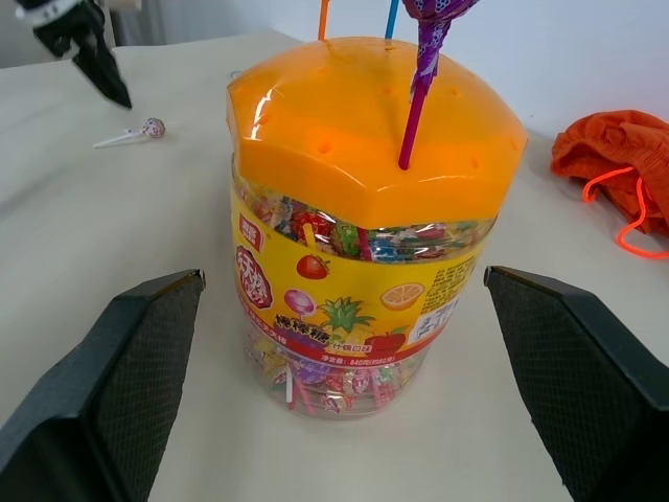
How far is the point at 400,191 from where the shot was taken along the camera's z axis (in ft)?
0.495

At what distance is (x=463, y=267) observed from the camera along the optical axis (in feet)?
0.644

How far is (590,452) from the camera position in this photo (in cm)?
6.4

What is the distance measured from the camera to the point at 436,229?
16.9 centimetres

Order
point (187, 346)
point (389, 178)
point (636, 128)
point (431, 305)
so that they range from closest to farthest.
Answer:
point (187, 346) < point (389, 178) < point (431, 305) < point (636, 128)

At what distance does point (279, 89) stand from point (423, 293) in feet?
0.369

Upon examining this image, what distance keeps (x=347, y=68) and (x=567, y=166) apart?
476mm

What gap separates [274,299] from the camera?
0.214m

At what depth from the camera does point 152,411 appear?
69 mm

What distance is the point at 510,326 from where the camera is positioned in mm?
93

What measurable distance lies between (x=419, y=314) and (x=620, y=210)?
453 mm

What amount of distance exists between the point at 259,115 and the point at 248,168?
2.2 cm

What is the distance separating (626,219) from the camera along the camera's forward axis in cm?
50.2

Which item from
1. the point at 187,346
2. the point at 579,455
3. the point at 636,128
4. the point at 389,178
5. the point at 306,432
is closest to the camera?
the point at 579,455

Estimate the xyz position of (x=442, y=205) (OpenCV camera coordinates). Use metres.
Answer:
(0.044, -0.017, 0.159)

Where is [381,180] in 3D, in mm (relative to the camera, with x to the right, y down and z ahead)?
(19, -25, 149)

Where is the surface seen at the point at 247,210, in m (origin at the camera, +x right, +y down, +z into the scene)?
(-0.038, -0.018, 0.195)

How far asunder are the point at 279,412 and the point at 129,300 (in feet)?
0.744

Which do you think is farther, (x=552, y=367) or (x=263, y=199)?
(x=263, y=199)

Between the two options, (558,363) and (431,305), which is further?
(431,305)

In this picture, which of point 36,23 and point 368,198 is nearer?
point 368,198

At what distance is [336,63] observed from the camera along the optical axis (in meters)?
0.182

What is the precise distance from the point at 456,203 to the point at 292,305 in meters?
0.096
